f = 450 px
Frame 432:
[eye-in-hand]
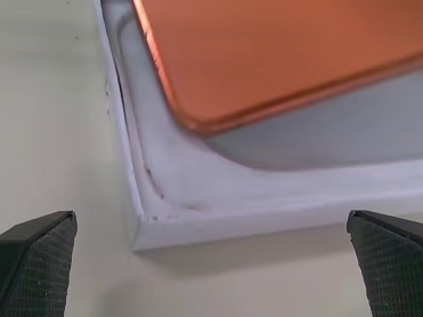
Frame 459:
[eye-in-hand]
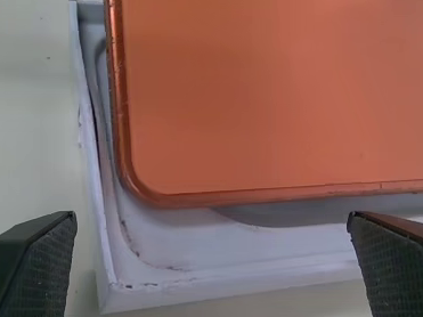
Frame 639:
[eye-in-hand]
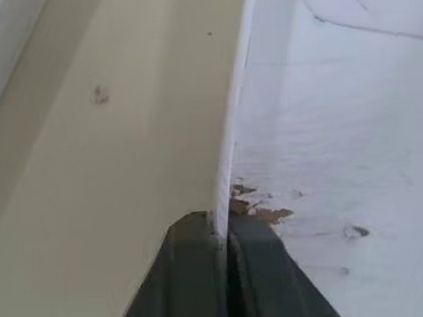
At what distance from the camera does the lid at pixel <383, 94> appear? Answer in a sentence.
The lid at pixel <383, 94> has a depth from the camera of 118mm.
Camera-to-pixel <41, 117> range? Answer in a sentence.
The distance between the camera and pixel <41, 117> comes out to 116mm.
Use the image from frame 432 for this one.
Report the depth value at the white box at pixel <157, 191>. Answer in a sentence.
The z-distance from the camera to the white box at pixel <157, 191> is 140mm.
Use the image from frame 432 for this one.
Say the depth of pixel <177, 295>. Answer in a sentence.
From where the picture was taken, pixel <177, 295> is about 127mm away.
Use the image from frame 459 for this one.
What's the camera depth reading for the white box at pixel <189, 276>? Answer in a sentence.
From where the picture was taken, the white box at pixel <189, 276> is about 120mm away.
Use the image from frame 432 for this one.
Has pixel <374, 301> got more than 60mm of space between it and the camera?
Yep.
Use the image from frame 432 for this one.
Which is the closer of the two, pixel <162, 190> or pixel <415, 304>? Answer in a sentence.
In the depth comparison of pixel <162, 190> and pixel <415, 304>, the closer one is pixel <415, 304>.
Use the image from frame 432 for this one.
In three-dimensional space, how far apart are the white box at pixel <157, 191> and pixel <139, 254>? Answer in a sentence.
The 3D distance between the white box at pixel <157, 191> and pixel <139, 254> comes to 21mm.
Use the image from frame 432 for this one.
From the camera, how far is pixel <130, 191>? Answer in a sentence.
Pixel <130, 191> has a depth from the camera of 135mm.
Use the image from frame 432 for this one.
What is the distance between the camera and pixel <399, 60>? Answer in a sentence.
The camera sees pixel <399, 60> at a depth of 152mm.
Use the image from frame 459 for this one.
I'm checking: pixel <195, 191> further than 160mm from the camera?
Nope.
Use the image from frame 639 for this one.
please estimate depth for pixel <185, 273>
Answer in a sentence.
The z-distance from the camera to pixel <185, 273> is 69mm.
